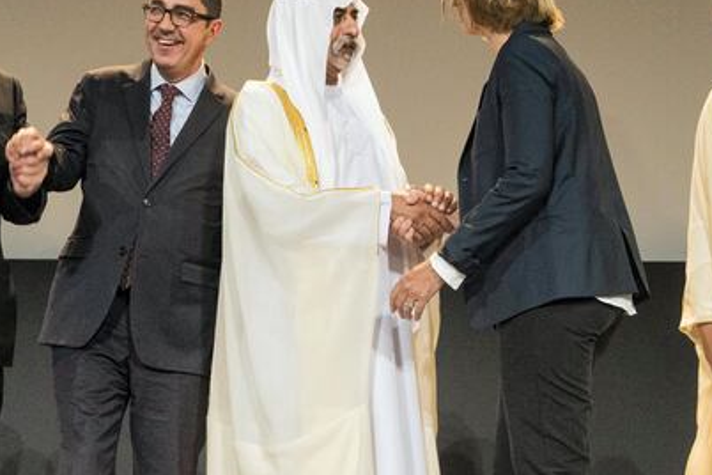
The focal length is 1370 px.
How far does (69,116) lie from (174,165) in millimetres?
335

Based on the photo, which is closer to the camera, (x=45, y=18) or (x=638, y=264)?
(x=638, y=264)

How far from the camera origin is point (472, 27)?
132 inches

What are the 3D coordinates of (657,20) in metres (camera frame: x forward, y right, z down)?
(4.59, 1.00, -0.72)

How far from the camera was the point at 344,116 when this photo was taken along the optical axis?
3.39 meters

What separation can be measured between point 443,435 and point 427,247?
1.16 m

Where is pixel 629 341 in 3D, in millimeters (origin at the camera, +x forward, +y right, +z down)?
(4398, 854, 322)

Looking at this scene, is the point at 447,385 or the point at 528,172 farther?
the point at 447,385

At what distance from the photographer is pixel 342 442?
310 centimetres

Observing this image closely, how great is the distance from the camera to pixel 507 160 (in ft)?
10.3

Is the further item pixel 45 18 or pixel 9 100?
pixel 45 18

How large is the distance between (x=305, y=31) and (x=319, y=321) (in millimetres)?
701

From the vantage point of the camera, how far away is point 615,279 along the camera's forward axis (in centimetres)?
309

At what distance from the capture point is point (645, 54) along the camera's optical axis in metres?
4.59

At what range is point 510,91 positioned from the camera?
3168 millimetres

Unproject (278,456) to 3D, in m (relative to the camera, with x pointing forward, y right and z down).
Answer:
(3.11, -0.17, 0.49)

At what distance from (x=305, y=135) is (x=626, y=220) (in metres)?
0.77

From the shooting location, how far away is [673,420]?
14.3 feet

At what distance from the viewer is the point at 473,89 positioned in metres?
4.56

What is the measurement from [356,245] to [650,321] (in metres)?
1.55

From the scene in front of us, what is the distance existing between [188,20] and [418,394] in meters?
1.11
